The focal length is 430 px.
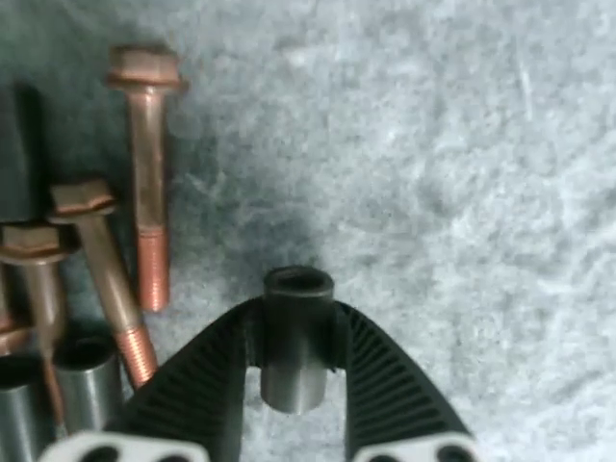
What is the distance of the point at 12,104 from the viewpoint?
10.8 centimetres

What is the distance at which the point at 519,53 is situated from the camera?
110 mm

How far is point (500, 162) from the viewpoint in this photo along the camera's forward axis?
11.8 centimetres

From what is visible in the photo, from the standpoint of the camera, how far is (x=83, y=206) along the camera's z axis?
0.375 feet

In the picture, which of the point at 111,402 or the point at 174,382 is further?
the point at 111,402

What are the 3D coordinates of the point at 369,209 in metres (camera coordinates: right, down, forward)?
(0.014, -0.006, 0.124)

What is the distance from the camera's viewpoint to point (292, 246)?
0.13m

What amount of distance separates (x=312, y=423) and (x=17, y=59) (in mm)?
140

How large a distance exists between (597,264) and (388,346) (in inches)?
2.74

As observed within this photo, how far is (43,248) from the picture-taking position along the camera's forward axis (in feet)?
0.39

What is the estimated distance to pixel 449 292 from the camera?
0.13m

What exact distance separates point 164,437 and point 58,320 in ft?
0.25

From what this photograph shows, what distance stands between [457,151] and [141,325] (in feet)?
0.35

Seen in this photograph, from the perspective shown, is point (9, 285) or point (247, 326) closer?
point (247, 326)

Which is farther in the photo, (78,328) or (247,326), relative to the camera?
(78,328)

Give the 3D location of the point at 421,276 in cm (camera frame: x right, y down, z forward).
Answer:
(3.0, 1.4, 13.0)

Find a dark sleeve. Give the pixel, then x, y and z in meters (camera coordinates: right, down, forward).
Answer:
[296,347], at (-0.006, 0.029, 0.109)

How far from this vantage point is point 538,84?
0.366 ft
